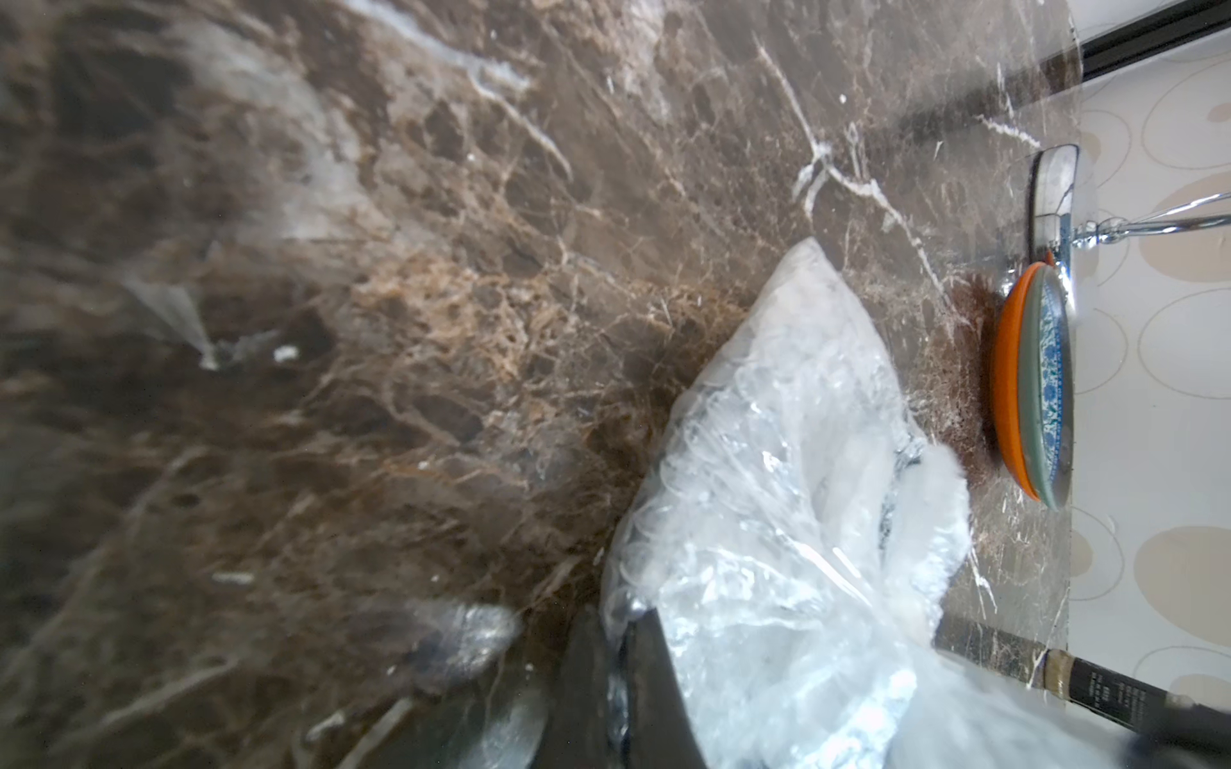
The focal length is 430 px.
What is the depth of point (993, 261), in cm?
28.9
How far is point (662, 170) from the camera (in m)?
0.12
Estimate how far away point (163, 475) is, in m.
0.06
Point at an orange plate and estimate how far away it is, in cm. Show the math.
Location: (1006, 418)
Opposite edges: (1014, 477), (1018, 281)
Apparent span = √((1018 - 1014)² + (477 - 281)²) = 196 px
Actual span ≈ 11.5 cm
Depth = focal length × actual span / apparent span = 430 × 11.5 / 196 = 25.2 cm
